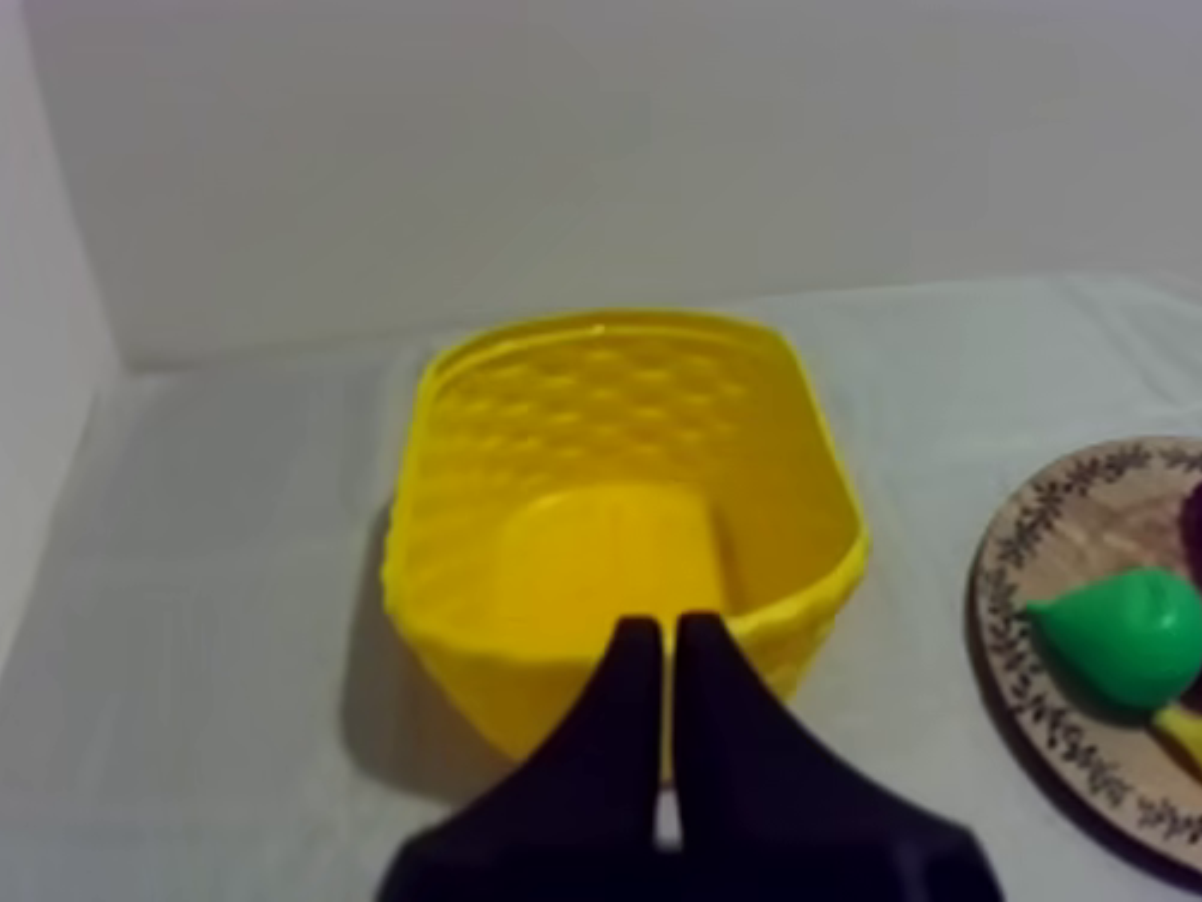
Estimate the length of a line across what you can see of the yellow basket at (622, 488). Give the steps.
Real size ≈ 19.8 cm
Opposite edges: (386, 573), (838, 464)
Size in pixels = √((838 − 386)² + (573 − 464)²) = 465 px
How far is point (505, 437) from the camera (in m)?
0.516
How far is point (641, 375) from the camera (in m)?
0.518
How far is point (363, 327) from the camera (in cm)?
69.7
